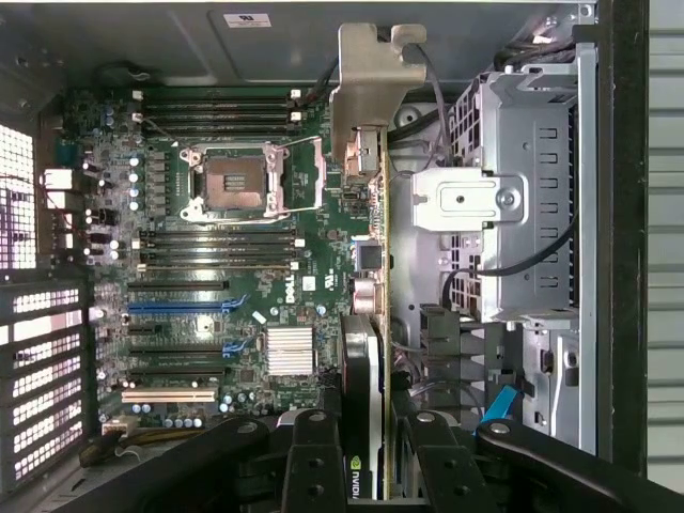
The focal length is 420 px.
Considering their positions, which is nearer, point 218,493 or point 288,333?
point 218,493

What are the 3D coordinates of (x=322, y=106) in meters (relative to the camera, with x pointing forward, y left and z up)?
(0.397, 0.018, 0.147)

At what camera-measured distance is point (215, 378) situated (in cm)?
39.9

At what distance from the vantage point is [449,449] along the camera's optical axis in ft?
0.295

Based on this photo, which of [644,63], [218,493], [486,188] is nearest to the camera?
[218,493]

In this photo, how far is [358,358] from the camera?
133mm

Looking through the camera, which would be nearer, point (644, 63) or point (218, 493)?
point (218, 493)

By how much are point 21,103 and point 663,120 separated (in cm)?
52.1

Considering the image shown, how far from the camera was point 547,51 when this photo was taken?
291 mm

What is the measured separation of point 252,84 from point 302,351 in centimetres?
25.3

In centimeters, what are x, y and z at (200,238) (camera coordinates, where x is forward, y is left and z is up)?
(39.5, 13.2, 2.1)

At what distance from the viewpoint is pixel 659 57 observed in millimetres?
339

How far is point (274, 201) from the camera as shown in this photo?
0.393 m

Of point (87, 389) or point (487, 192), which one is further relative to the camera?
point (87, 389)

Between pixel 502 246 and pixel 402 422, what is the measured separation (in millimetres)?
242

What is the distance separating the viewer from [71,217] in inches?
14.94

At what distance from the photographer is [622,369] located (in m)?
0.256

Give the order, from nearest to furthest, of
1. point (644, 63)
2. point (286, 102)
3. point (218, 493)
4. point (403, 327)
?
point (218, 493), point (644, 63), point (286, 102), point (403, 327)

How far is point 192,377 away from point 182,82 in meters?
0.278

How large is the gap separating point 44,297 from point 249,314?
167 mm

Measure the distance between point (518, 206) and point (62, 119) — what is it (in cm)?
39.7

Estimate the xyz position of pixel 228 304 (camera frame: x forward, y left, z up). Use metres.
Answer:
(0.384, 0.103, -0.039)

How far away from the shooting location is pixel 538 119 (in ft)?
1.050
